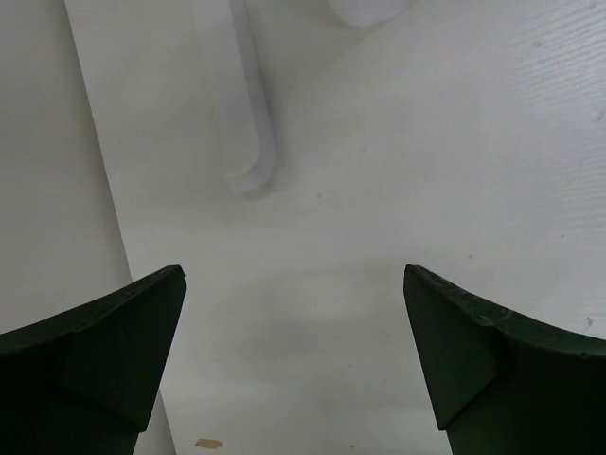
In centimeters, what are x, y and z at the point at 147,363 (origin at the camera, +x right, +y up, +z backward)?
(-5.1, -4.2, -11.7)

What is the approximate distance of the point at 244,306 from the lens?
27.7cm

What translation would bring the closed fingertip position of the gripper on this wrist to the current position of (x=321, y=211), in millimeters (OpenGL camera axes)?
(16, 30, -89)

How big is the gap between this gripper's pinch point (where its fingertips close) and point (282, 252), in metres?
0.106

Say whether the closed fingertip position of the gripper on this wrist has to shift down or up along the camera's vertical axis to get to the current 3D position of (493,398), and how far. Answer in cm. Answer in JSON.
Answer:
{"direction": "down", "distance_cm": 2.0}

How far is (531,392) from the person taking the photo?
0.216 ft

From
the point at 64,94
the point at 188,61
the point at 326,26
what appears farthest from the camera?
the point at 64,94

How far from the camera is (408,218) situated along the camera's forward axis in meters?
0.214

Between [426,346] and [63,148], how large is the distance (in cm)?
33.3

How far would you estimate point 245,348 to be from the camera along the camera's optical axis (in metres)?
0.282

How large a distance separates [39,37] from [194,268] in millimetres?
240

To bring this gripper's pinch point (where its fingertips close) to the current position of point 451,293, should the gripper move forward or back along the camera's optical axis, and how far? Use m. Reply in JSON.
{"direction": "back", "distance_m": 0.043}

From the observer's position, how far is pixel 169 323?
137 mm

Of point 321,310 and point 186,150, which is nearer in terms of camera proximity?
point 321,310

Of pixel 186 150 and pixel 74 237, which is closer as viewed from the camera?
pixel 186 150

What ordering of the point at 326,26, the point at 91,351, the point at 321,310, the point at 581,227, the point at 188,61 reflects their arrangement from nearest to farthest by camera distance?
the point at 91,351
the point at 581,227
the point at 326,26
the point at 321,310
the point at 188,61

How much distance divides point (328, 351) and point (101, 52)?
0.306 m

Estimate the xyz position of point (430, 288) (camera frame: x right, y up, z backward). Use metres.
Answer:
(0.040, -0.018, -0.119)

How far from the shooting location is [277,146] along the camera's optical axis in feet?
0.808

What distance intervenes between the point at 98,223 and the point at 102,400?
281 millimetres

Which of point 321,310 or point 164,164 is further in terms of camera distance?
point 164,164

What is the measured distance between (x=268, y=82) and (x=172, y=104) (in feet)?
0.290

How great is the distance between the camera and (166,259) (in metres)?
0.309

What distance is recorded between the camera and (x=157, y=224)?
0.309 m

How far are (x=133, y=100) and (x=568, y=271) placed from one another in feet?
1.063

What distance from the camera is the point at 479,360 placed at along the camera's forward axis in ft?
0.280

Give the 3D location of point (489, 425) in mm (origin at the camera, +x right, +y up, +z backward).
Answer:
(41, -43, -82)
